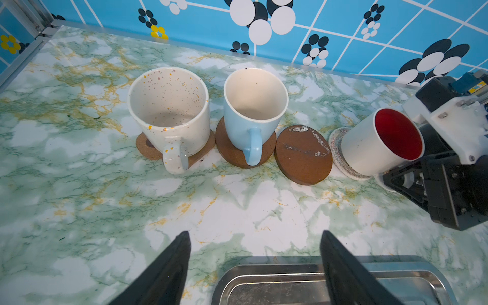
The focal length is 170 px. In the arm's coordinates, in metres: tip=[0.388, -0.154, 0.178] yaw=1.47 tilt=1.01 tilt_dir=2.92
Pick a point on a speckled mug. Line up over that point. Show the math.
Speckled mug: at (168, 93)
Where the gripper would land: (229, 245)
Error right in the image ~ -0.107 m
Error up in the image ~ 0.180 m
Image right, in the arm's axes = (cos(yaw), sin(yaw)) = (cos(1.47), sin(1.47)) = (0.101, 0.995)
Image up, in the arm's axes = (-sin(yaw), cos(yaw)) = (-0.995, 0.101)
Move = error right * image right + error up * image up = -0.107 * (0.101, 0.995) + 0.180 * (-0.995, 0.101) = (-0.190, -0.088) m
New position = tip + move = (0.388, -0.154) + (-0.190, -0.088) = (0.198, -0.242) m
Distance to move = sqrt((-0.190)**2 + (-0.088)**2) = 0.209 m
Already lined up (within 0.02 m)? 0.209 >= 0.02, so no
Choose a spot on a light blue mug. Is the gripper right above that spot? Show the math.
Light blue mug: at (255, 91)
Where the gripper would land: (229, 245)
Error right in the image ~ 0.018 m
Error up in the image ~ 0.187 m
Image right, in the arm's axes = (cos(yaw), sin(yaw)) = (cos(1.47), sin(1.47)) = (0.101, 0.995)
Image up, in the arm's axes = (-sin(yaw), cos(yaw)) = (-0.995, 0.101)
Move = error right * image right + error up * image up = 0.018 * (0.101, 0.995) + 0.187 * (-0.995, 0.101) = (-0.184, 0.037) m
New position = tip + move = (0.388, -0.154) + (-0.184, 0.037) = (0.204, -0.117) m
Distance to move = sqrt((-0.184)**2 + 0.037**2) = 0.188 m
Lined up (within 0.02 m)? 0.188 >= 0.02, so no
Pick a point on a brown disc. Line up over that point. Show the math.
Brown disc: at (302, 153)
Where the gripper would land: (229, 245)
Error right in the image ~ 0.121 m
Error up in the image ~ 0.135 m
Image right, in the arm's axes = (cos(yaw), sin(yaw)) = (cos(1.47), sin(1.47)) = (0.101, 0.995)
Image up, in the arm's axes = (-sin(yaw), cos(yaw)) = (-0.995, 0.101)
Move = error right * image right + error up * image up = 0.121 * (0.101, 0.995) + 0.135 * (-0.995, 0.101) = (-0.122, 0.134) m
New position = tip + move = (0.388, -0.154) + (-0.122, 0.134) = (0.266, -0.020) m
Distance to move = sqrt((-0.122)**2 + 0.134**2) = 0.181 m
Already lined up (within 0.02 m)? 0.181 >= 0.02, so no
